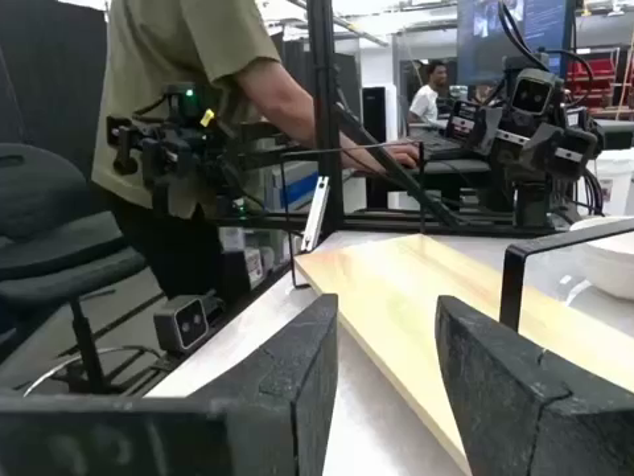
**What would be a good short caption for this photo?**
Gripper's view of a robotics workspace

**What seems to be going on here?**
Someone appears to be working at a computer beside a robot setup with a wooden board on the table.

**The person located at [182, 42] and the spot at [391, 222]: which of them is farther from the lens?**
The spot at [391, 222].

**how far is it the person located at [182, 42] to the spot at [305, 331]
Roughly is fine. Say it as you would aloud.**
Seven hundred seventy-six millimetres.

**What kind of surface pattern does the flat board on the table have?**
Light, natural wood grain

**Which has the larger distance to the camera, the spot at [305, 331] or the spot at [280, 126]?**
The spot at [280, 126].

